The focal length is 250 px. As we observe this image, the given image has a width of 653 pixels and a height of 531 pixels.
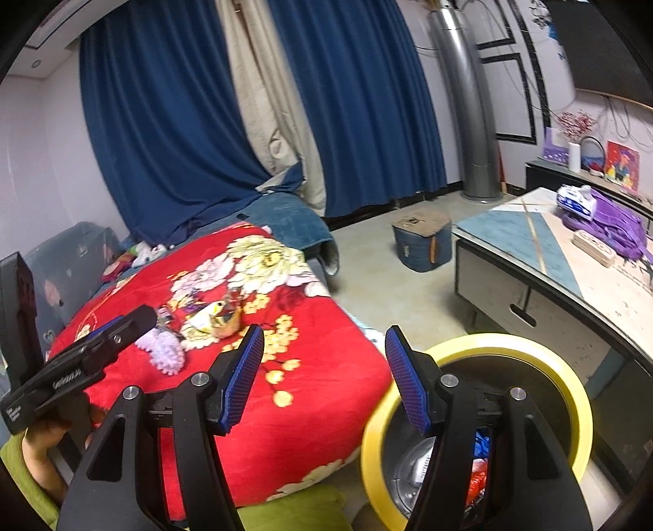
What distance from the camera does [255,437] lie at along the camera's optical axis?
18.1 cm

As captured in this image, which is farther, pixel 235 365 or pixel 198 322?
pixel 198 322

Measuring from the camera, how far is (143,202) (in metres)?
1.36

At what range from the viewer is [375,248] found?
163.2 centimetres

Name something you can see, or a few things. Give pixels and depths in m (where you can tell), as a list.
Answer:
- low bench [531,253]: 0.494 m
- bin [571,392]

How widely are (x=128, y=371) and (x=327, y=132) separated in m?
1.79

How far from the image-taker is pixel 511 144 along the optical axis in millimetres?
1541

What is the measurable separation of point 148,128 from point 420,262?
6.519 feet

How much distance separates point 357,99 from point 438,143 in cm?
79.8

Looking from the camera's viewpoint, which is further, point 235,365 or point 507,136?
point 507,136

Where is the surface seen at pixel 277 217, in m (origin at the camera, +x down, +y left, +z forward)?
(-0.223, 0.211, 1.084)

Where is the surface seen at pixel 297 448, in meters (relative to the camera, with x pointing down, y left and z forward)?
(0.160, 0.024, 0.180)

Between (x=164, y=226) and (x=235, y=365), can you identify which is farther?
(x=164, y=226)

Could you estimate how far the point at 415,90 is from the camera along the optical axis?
1.55m

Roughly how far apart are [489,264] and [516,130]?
1822 mm

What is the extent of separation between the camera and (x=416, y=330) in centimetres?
96.7

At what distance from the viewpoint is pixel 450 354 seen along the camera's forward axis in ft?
0.88

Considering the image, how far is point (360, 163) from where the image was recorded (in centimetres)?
179.8
